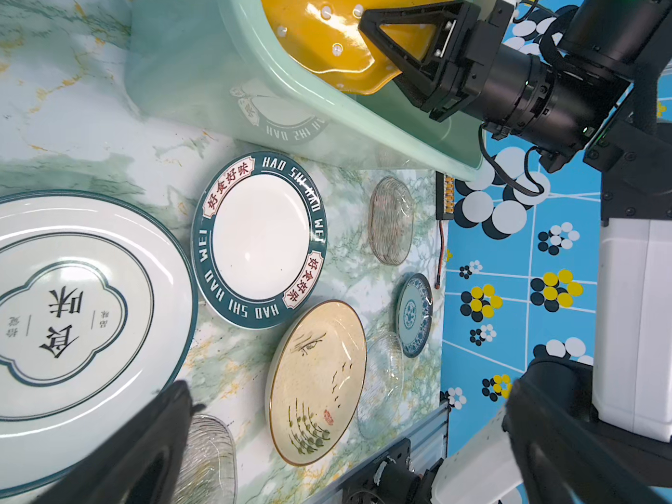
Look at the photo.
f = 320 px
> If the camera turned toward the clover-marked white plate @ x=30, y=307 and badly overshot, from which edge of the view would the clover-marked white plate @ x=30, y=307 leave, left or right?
right
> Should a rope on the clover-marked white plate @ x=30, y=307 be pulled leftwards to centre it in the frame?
no
